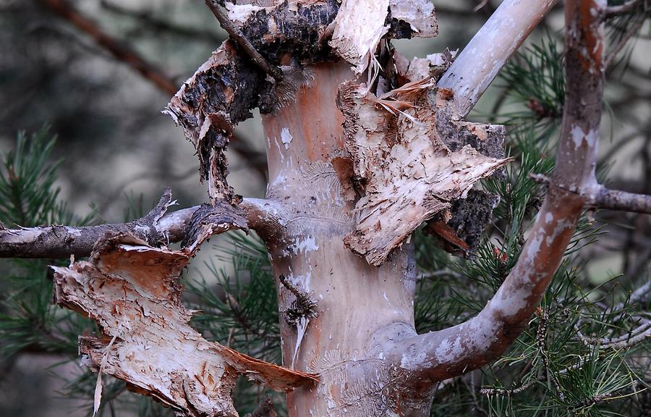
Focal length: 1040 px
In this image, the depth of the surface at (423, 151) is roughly nine hundred twenty-two millimetres.
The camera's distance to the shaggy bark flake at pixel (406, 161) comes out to nine hundred twenty-two millimetres.
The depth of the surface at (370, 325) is nine hundred millimetres.
